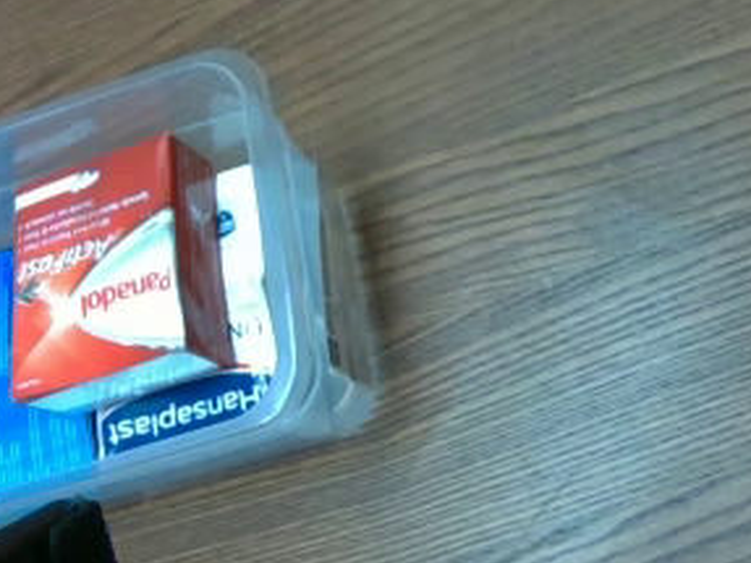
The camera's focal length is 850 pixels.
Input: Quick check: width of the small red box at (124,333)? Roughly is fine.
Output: Roughly 7 centimetres.
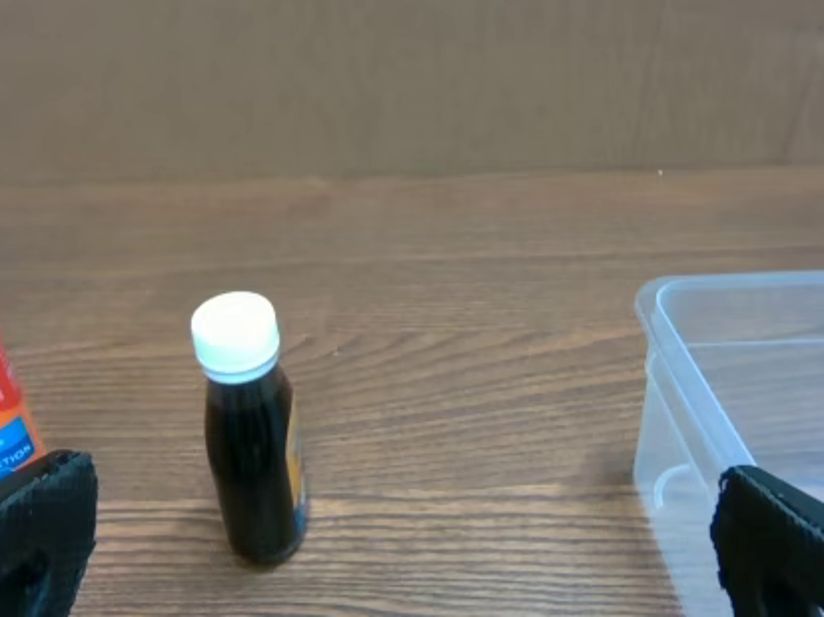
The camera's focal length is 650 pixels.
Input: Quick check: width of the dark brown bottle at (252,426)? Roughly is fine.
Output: Roughly 3 centimetres.
